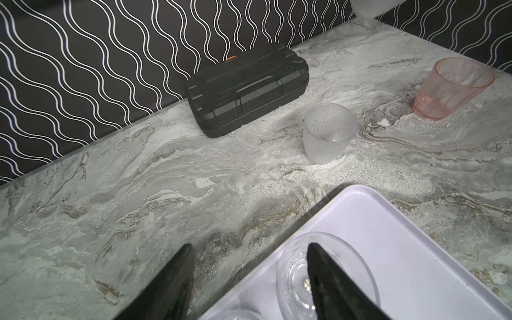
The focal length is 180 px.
Identify whether the lilac tray at (401, 249) is left or right of the gripper in the image.
Answer:
Right
The lilac tray at (401, 249) — depth? In inches, please.
Answer:
9.1 in
